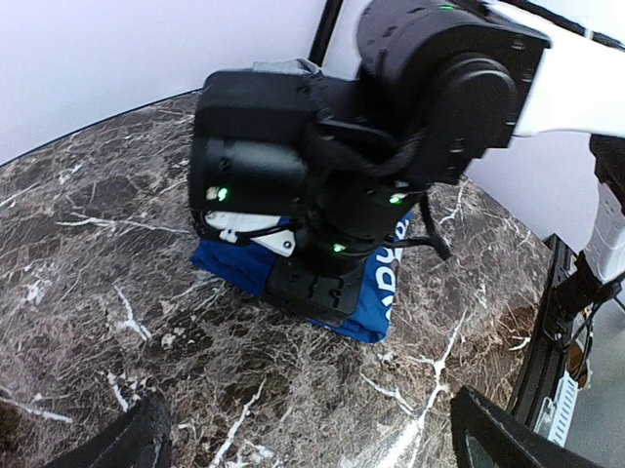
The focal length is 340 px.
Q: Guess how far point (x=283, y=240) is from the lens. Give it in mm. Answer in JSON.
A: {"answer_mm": 242}
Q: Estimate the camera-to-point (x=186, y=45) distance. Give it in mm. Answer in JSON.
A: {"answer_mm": 515}
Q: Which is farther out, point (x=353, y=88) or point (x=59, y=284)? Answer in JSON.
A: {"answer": "point (x=59, y=284)"}
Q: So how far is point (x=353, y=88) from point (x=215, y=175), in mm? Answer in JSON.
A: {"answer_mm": 82}
